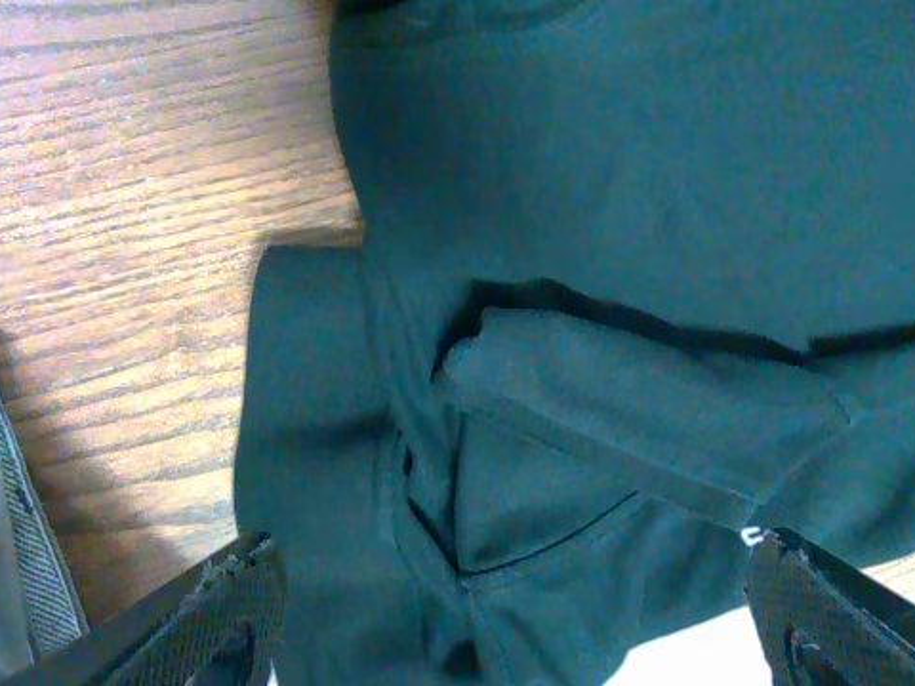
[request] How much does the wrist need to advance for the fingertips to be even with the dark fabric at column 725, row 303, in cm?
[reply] 19.5 centimeters.
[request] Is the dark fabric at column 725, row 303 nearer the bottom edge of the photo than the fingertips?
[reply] No.
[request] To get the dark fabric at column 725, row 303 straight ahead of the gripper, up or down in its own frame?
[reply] Down.
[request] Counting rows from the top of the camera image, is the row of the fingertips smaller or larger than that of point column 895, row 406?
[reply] Larger.
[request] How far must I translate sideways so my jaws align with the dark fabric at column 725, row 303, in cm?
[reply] 9.5 centimeters right.
